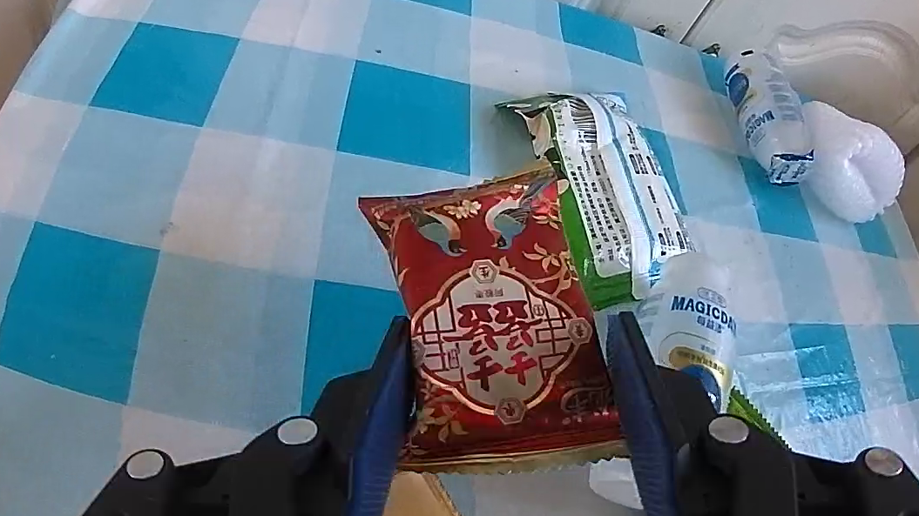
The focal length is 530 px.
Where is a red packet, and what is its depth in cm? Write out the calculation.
Pixel: (501, 323)
Endpoints: (411, 336), (589, 306)
Size in the image = sqrt((589 - 411)^2 + (336 - 306)^2) = 181 px
Real size ≈ 3.9 cm
Depth = focal length * real size / size in the image = 530 * 3.9 / 181 = 11.4 cm
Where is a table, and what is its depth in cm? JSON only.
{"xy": [174, 184], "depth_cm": 16.8}
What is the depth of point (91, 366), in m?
0.12
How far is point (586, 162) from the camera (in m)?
0.23
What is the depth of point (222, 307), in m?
0.15
